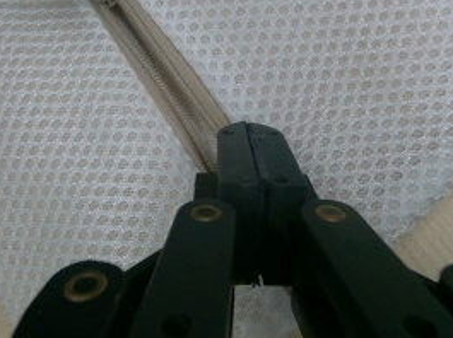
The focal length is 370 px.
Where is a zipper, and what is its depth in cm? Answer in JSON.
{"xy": [187, 103], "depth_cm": 11.6}
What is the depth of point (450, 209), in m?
0.105
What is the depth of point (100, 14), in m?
0.124
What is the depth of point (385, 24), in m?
0.113
